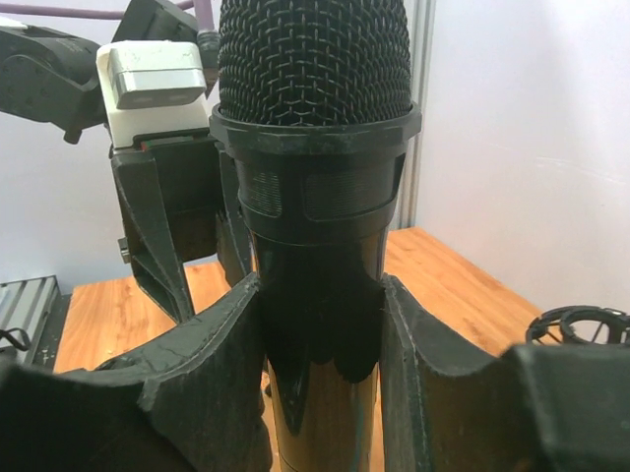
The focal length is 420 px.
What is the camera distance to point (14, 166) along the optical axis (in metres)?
0.695

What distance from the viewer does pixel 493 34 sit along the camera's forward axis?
0.672 meters

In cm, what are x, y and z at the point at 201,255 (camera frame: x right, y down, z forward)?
(-8.1, 1.4, 30.7)

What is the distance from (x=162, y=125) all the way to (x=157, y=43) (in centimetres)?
5.0

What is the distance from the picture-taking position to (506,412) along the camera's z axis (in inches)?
1.20

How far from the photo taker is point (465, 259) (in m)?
0.828

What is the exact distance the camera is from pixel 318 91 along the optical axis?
3.43 inches

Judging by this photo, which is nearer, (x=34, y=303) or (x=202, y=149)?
(x=202, y=149)

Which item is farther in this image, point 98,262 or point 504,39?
point 98,262

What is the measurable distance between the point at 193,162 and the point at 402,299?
0.188m

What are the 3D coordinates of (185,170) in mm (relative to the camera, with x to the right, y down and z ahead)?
(-78, -40, 261)

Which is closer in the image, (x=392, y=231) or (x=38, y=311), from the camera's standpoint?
(x=38, y=311)

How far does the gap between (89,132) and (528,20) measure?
0.710 meters

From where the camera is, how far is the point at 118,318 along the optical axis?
668 millimetres

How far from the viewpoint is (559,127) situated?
584 mm

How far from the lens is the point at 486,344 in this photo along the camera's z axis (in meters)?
0.593

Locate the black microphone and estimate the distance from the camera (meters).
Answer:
[316,59], 0.086 meters

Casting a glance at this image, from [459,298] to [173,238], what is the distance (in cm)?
54.7
